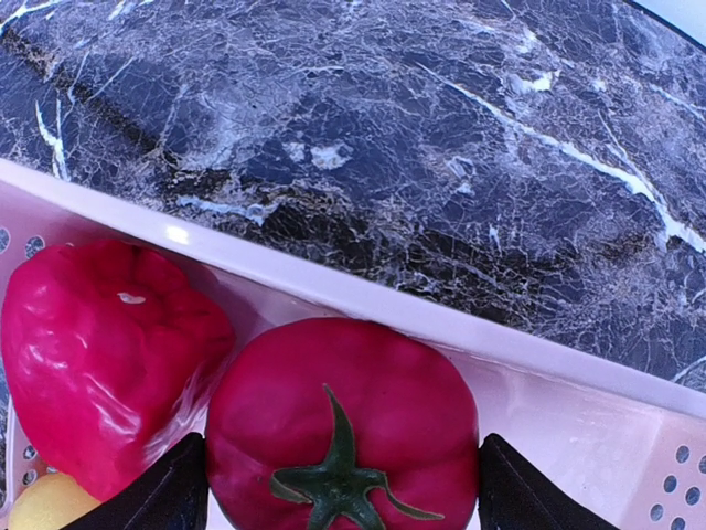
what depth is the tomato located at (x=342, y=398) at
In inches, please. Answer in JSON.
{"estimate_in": 3.3}
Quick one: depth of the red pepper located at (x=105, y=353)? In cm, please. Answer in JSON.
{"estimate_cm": 8.1}
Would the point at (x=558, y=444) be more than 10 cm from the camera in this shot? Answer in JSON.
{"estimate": true}
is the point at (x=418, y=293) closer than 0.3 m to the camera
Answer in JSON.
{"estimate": true}
